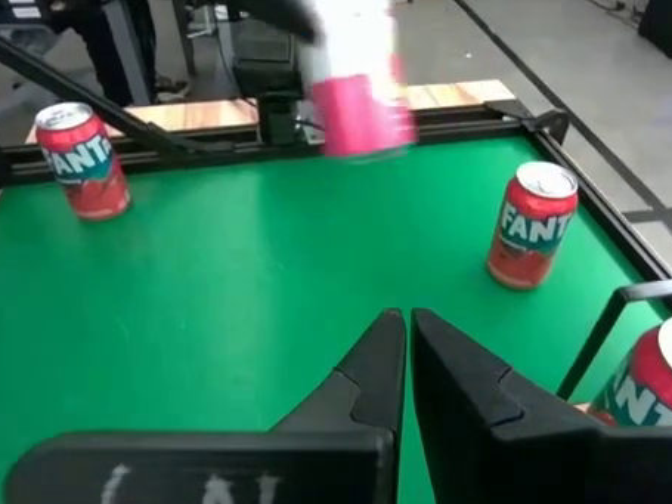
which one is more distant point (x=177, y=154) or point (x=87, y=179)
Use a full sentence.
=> For point (x=177, y=154) versus point (x=87, y=179), the deeper object is point (x=177, y=154).
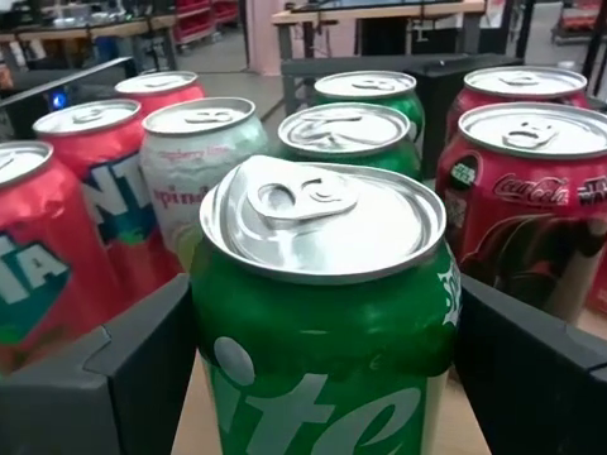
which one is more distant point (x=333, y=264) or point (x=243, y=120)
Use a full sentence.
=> For point (x=333, y=264) versus point (x=243, y=120), the deeper object is point (x=243, y=120).
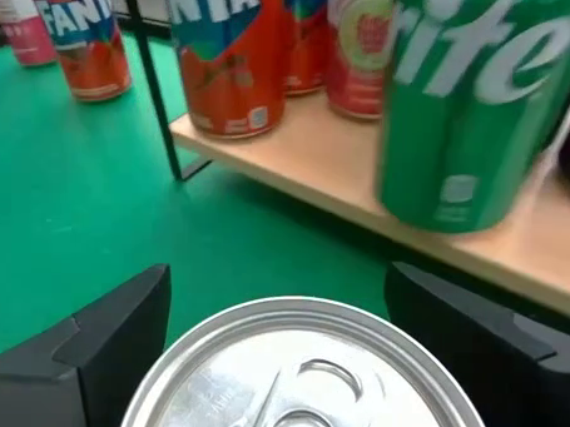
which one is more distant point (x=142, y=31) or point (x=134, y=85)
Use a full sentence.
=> For point (x=142, y=31) versus point (x=134, y=85), the deeper object is point (x=134, y=85).
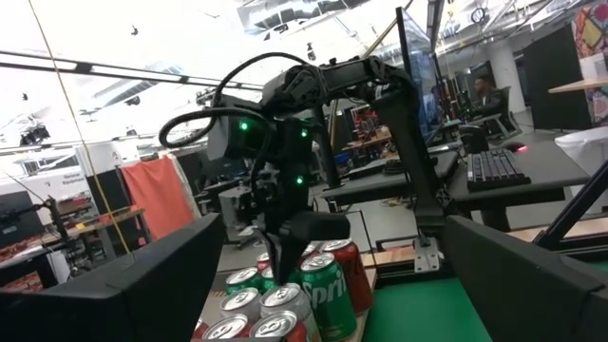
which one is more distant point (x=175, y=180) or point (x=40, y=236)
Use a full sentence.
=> For point (x=175, y=180) versus point (x=40, y=236), the deeper object is point (x=175, y=180).
